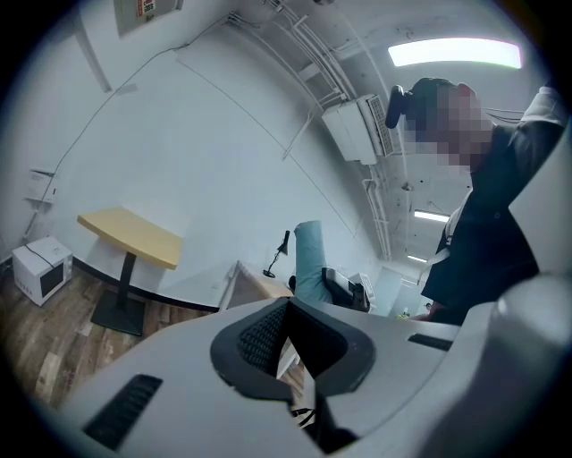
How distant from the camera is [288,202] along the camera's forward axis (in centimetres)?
169.1

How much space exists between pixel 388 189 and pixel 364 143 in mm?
1431

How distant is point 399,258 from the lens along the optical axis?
4877mm

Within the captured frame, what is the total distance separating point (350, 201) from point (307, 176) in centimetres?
139.0

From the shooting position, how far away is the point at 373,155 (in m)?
1.617

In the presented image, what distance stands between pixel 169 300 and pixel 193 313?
31.0cm

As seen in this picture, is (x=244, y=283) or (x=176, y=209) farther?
(x=244, y=283)

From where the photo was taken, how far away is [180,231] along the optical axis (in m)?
1.031

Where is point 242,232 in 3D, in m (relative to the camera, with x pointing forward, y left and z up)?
(1.406, 0.477, -0.036)

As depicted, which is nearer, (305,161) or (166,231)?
(166,231)

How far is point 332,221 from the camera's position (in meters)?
2.372

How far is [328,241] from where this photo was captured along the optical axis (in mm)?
2427

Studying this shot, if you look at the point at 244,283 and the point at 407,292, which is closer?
the point at 244,283

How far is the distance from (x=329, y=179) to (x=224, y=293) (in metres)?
2.234

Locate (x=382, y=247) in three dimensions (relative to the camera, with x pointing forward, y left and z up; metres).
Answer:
(4.143, -3.366, -0.652)

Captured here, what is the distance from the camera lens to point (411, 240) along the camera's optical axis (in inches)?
158.51

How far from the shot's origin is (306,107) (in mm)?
1525

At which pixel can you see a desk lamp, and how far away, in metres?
[281, 249], 1.417 metres
